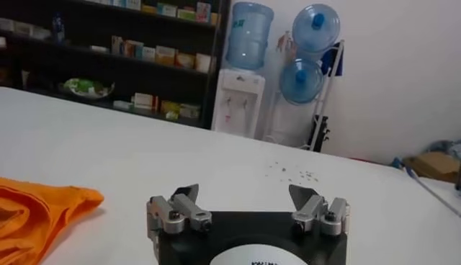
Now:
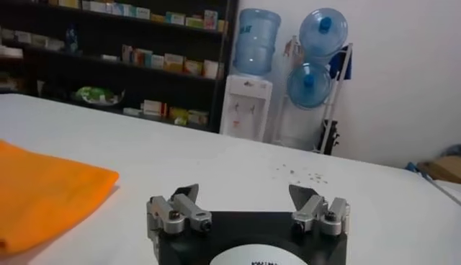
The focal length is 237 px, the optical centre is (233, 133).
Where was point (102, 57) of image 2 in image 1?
[91, 48]
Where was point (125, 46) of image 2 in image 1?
[115, 37]
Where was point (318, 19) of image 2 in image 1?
[311, 15]
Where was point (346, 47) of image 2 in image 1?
[338, 44]
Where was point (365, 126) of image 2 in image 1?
[354, 122]
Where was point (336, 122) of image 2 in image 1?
[326, 118]
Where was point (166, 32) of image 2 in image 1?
[158, 24]
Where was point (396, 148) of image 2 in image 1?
[383, 144]
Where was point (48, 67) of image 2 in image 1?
[33, 57]
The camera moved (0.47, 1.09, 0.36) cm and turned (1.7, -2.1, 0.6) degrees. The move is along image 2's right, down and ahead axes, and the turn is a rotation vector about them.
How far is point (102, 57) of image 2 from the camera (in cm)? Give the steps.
Match in image 1: (91, 48)
Lens distortion: small
With the camera's turn undone = (91, 48) rotated by (-1.7, 2.1, -0.6) degrees = (103, 59)
Parallax in y = 59 - 57 = 2 px, too small to triangulate
Depth ~ 181.5 cm
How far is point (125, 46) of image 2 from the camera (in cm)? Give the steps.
Match in image 1: (115, 37)
Lens distortion: small
With the camera's turn undone = (115, 37) rotated by (-1.7, 2.1, -0.6) degrees = (126, 48)
Parallax in y = 48 - 46 = 2 px, too small to triangulate
Depth ~ 185.2 cm
